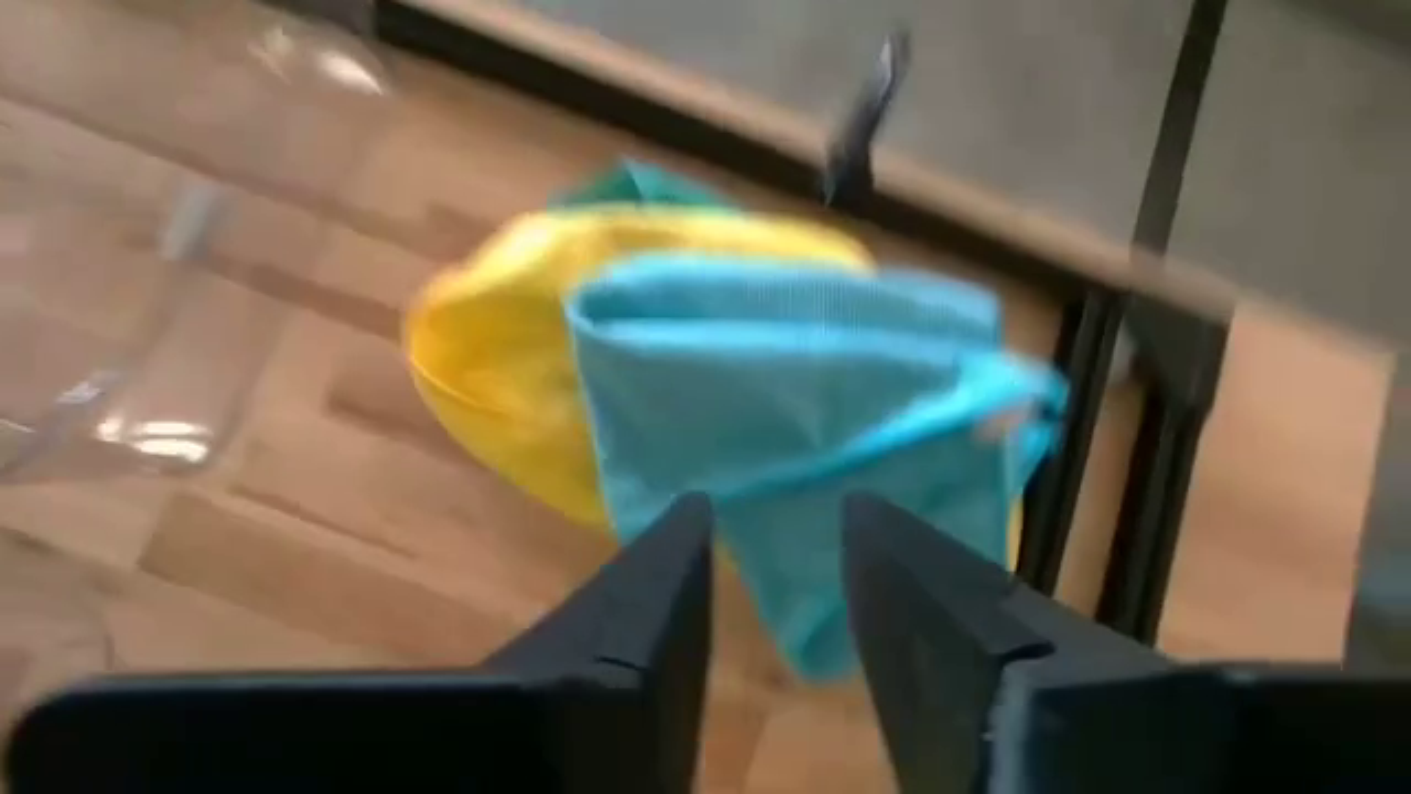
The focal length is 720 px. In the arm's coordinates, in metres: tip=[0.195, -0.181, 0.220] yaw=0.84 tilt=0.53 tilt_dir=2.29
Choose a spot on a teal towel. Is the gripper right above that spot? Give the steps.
Teal towel: at (770, 387)
Where the gripper would land: (705, 520)
Error right in the picture ≈ 0.022 m
Error up in the picture ≈ 0.053 m
Picture right, in the arm's axes = (cos(yaw), sin(yaw)) = (cos(0.84), sin(0.84)) = (0.667, 0.745)
Picture up, in the arm's axes = (-sin(yaw), cos(yaw)) = (-0.745, 0.667)
Move = error right · picture right + error up · picture up = 0.022 · (0.667, 0.745) + 0.053 · (-0.745, 0.667) = (-0.025, 0.052) m
Goal = tip + move = (0.195, -0.181) + (-0.025, 0.052) = (0.170, -0.129) m
Distance to move = √((-0.025)² + 0.052²) = 0.058 m
Lined up (within 0.02 m)? 0.058 ≥ 0.02, so no
